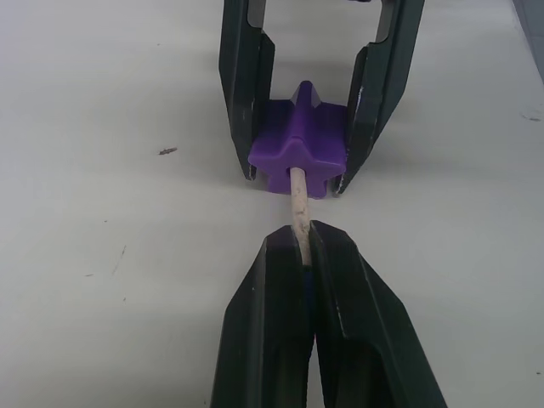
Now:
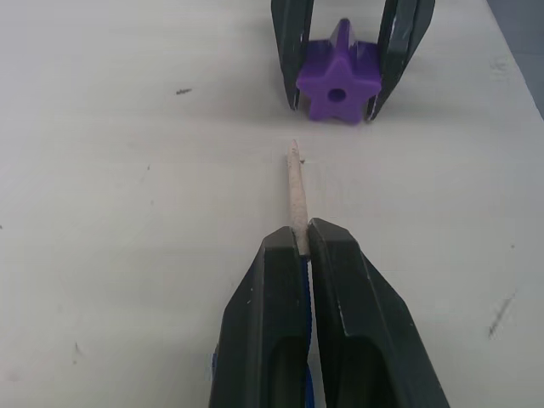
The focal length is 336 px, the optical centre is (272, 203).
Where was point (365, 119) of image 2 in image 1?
[333, 192]
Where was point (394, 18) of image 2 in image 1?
[360, 89]
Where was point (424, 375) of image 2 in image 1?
on the gripper
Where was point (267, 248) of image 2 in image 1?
on the gripper
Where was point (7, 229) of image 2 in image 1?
out of view
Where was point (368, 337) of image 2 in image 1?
on the gripper
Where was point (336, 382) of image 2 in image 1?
on the gripper
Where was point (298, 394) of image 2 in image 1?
on the gripper
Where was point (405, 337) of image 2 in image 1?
on the gripper
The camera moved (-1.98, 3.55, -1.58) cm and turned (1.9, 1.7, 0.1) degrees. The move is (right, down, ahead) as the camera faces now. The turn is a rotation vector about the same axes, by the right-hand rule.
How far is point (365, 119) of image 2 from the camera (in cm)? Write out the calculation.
Match in image 1: (333, 192)
Lens distortion: small
Corrected for the turn = (333, 192) rotated by (-1.9, -1.7, -0.1) degrees = (323, 203)
Shift in y = 203 - 119 = 84 px
Pixels from centre = 203 - 203 = 0 px
Depth = (focal length * move down - pixels from centre * move ahead) / shift = (336 * 3.55 - 0 * (-1.58)) / 84 = (1192.8 - 0) / 84 = 1192.8 / 84 = 14.2 cm
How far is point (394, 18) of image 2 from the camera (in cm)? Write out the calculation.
Match in image 1: (360, 89)
Lens distortion: small
Corrected for the turn = (360, 89) rotated by (-1.9, -1.7, -0.1) degrees = (348, 102)
Shift in y = 102 - 18 = 84 px
Pixels from centre = 102 - 203 = -101 px
Depth = (focal length * move down - pixels from centre * move ahead) / shift = (336 * 3.55 - (-101) * (-1.58)) / 84 = (1192.8 - 159.58) / 84 = 1033.22 / 84 = 12.3 cm
